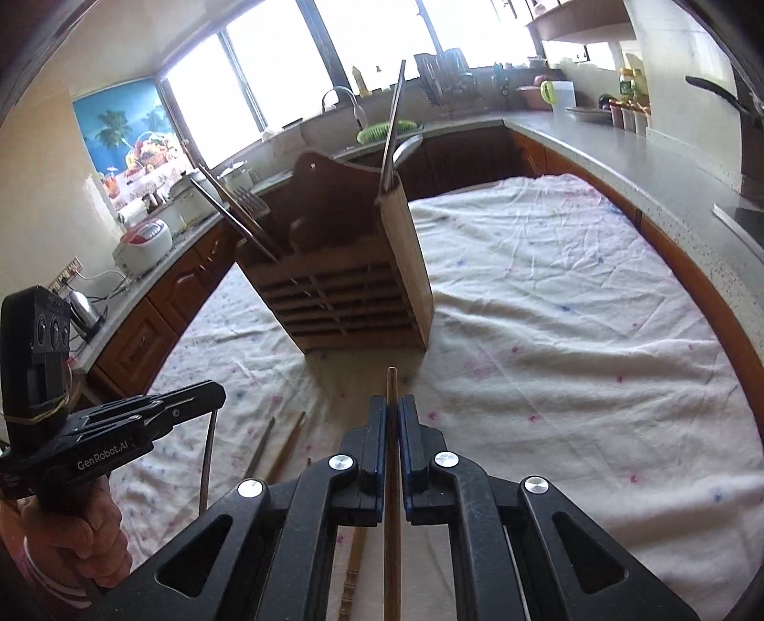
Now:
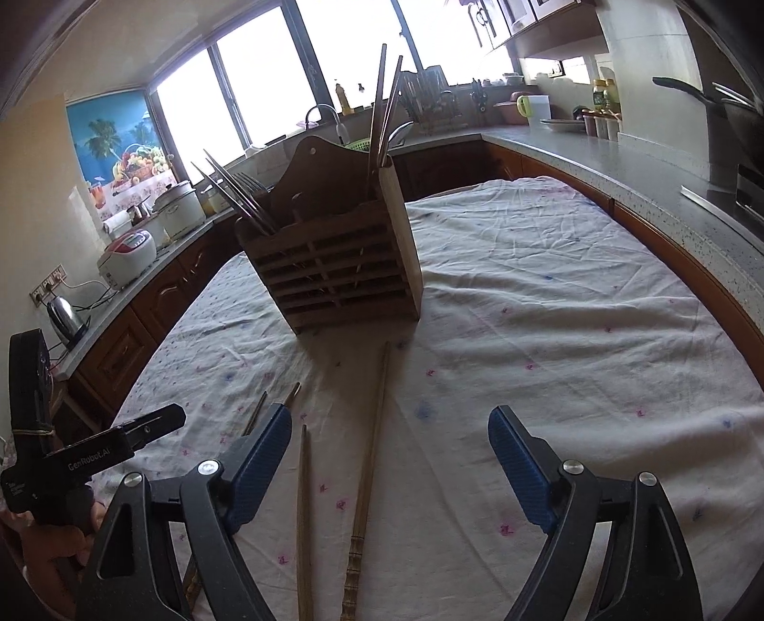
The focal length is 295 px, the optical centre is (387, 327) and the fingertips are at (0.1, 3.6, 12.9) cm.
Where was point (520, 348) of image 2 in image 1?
[525, 397]
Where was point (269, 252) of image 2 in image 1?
[271, 281]
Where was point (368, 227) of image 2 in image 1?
[370, 264]
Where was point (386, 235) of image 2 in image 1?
[389, 271]
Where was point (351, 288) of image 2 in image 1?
[356, 319]
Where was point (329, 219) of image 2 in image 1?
[329, 250]
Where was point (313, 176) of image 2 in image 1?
[316, 197]
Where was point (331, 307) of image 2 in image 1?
[337, 334]
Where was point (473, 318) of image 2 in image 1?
[482, 355]
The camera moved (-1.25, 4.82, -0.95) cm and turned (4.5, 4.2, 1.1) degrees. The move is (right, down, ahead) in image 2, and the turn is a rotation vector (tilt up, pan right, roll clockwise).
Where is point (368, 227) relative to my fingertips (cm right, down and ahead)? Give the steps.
In image 1: (370, 264)
Lens distortion: small
Without the rotation = (370, 264) rotated by (-4.5, -4.2, -1.1) degrees = (348, 288)
Shift in y = 288 - 227 = 61 px
Pixels from centre = 288 - 327 = -39 px
Depth = (focal length * move down - pixels from centre * move ahead) / shift = (295 * 4.82 - (-39) * (-0.95)) / 61 = (1421.9 - 37.05) / 61 = 1384.85 / 61 = 22.7 cm
Right of the camera ≈ -1.5 cm
Down from the camera ≈ -8.0 cm
Offset = (right, down, depth) - fingertips = (-1.5, -8.0, 22.7) - (0.1, 3.6, 12.9) = (-1.6, -11.6, 9.8) cm
Between the fingers? no
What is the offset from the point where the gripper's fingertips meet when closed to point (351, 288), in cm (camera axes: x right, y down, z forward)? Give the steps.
In image 1: (356, 319)
Lens distortion: small
Without the rotation = (356, 319) rotated by (-4.5, -4.2, -1.1) degrees = (334, 343)
Shift in y = 343 - 288 = 55 px
Pixels from centre = 343 - 327 = 16 px
Depth = (focal length * move down - pixels from centre * move ahead) / shift = (295 * 4.82 - 16 * (-0.95)) / 55 = (1421.9 - (-15.2)) / 55 = 1437.1 / 55 = 26.1 cm
Right of the camera = (x - centre x) * depth / focal length = (351 - 387) * 26.1 / 295 = -3.2 cm
Down from the camera = (y - centre y) * depth / focal length = (288 - 327) * 26.1 / 295 = -3.5 cm
Offset = (right, down, depth) - fingertips = (-3.2, -3.5, 26.1) - (0.1, 3.6, 12.9) = (-3.3, -7.1, 13.2) cm
Between the fingers? no
